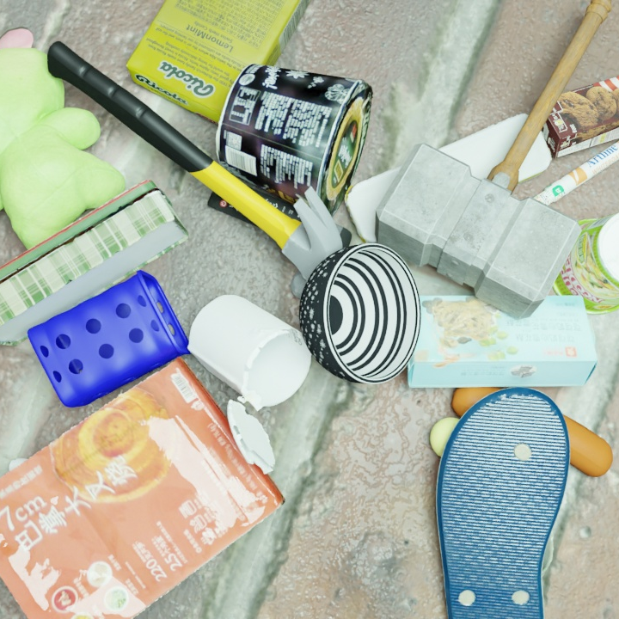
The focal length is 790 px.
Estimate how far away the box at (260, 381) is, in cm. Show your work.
Edges: (196, 315), (274, 468)
Physical size ≈ 15.1 cm
Apparent size = √((274 − 196)² + (468 − 315)²) = 172 px
Distance = focal length × physical size ÷ apparent size = 790 × 15.1 ÷ 172 = 69.4 cm
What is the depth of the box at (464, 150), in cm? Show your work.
Edges: (351, 218), (543, 136)
Physical size ≈ 20.7 cm
Apparent size = √((543 − 351)² + (218 − 136)²) = 209 px
Distance = focal length × physical size ÷ apparent size = 790 × 20.7 ÷ 209 = 78.2 cm
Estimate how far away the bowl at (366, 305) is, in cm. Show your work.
Edges: (361, 243), (361, 383)
Physical size ≈ 12.2 cm
Apparent size = 383 − 243 = 140 px
Distance = focal length × physical size ÷ apparent size = 790 × 12.2 ÷ 140 = 68.8 cm
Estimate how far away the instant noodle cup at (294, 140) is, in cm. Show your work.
Edges: (216, 139), (365, 139)
Physical size ≈ 13.9 cm
Apparent size = 365 − 216 = 149 px
Distance = focal length × physical size ÷ apparent size = 790 × 13.9 ÷ 149 = 73.7 cm
